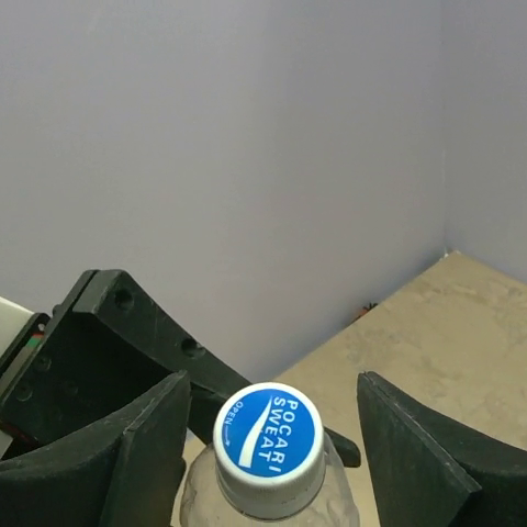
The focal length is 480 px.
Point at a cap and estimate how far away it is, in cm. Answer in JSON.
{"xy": [267, 425], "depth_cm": 12.8}
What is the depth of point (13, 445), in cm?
15.5
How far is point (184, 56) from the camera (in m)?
0.533
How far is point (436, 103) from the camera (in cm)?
77.1
